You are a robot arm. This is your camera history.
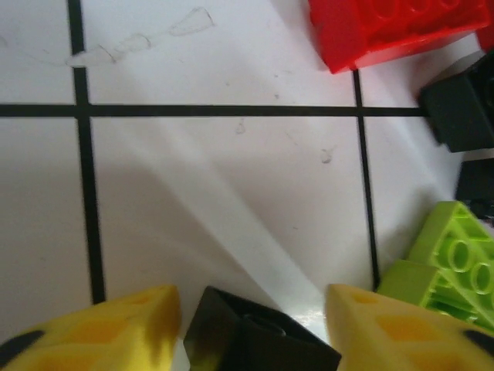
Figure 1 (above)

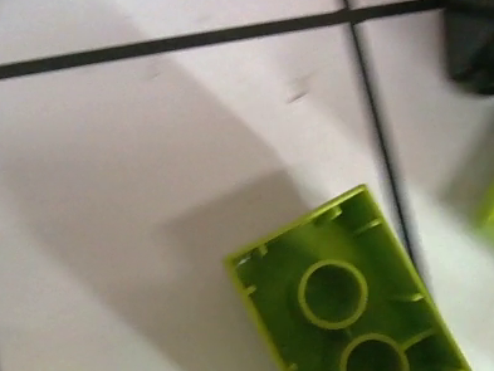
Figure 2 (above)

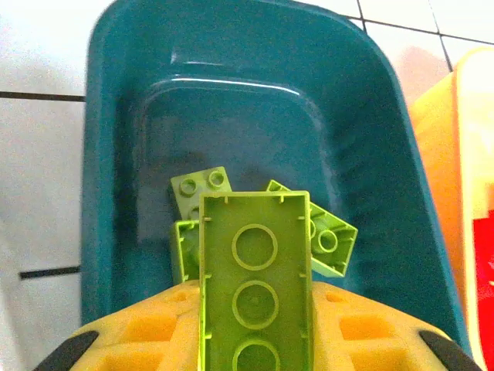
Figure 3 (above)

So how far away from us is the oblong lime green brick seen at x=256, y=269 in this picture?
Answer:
about 8.5 cm
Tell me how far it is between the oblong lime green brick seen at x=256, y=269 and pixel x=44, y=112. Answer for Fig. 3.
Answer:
about 16.1 cm
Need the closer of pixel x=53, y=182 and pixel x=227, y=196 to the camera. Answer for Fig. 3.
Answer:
pixel x=227, y=196
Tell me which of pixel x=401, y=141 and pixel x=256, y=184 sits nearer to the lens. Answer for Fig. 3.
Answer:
pixel x=401, y=141
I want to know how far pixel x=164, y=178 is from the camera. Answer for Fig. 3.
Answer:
about 18.1 cm
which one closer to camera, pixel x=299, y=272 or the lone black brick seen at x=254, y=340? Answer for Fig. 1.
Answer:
the lone black brick seen at x=254, y=340
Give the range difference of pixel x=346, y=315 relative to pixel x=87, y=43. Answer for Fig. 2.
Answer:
about -2.0 cm
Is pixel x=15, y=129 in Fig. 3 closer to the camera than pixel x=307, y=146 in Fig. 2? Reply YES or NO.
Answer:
NO
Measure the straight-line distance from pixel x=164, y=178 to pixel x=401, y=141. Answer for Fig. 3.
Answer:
about 13.8 cm
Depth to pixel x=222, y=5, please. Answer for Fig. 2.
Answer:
about 12.9 cm
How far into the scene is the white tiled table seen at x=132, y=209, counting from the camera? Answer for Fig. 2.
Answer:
about 11.6 cm
